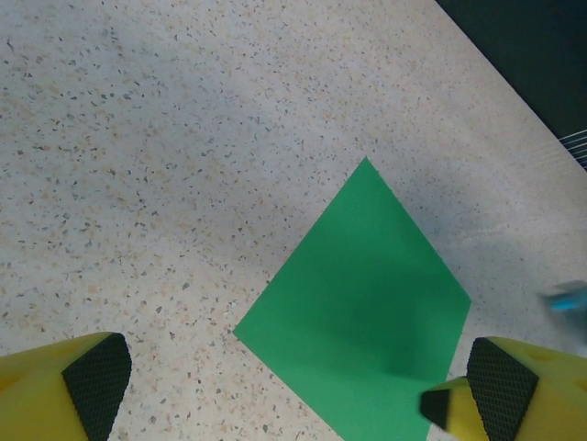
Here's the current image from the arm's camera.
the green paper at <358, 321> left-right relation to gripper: right
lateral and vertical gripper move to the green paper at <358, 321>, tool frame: 4.5 cm to the right and 11.8 cm down
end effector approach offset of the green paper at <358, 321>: 14.0 cm
